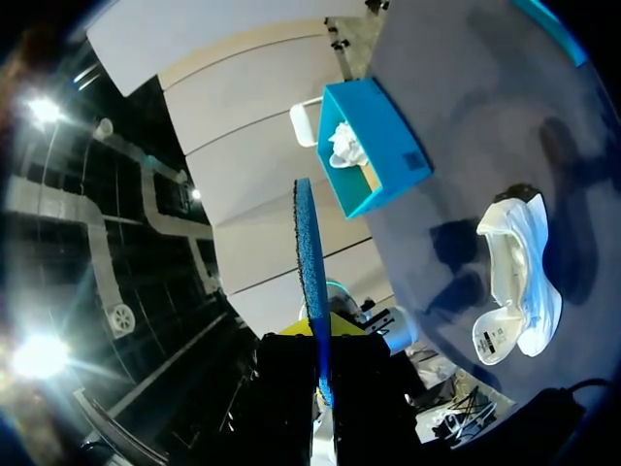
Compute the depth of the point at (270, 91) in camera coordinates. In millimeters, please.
1546 mm

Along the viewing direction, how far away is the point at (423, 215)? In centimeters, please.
50.4 cm

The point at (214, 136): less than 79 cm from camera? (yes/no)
no

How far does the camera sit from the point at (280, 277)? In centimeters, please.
166.0 cm

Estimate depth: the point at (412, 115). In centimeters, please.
36.5 cm

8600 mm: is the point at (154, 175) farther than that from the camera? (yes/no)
no

